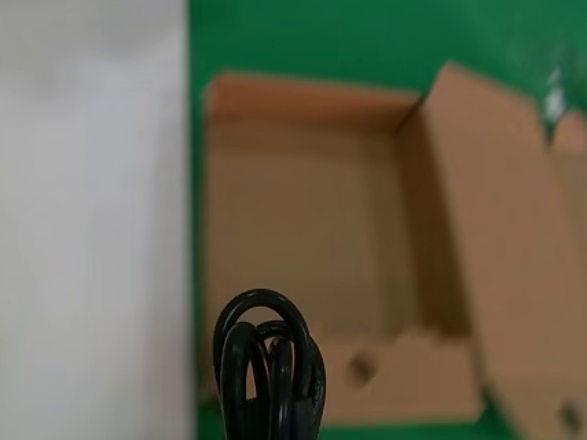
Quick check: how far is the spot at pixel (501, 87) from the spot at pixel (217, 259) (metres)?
0.363 m.
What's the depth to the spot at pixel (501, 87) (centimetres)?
58.3 cm.
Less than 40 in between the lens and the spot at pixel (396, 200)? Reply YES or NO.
YES.
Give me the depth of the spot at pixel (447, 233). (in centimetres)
43.1 cm.
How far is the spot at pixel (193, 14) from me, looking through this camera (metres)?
0.496 m.
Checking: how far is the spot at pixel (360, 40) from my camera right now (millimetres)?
549 mm.
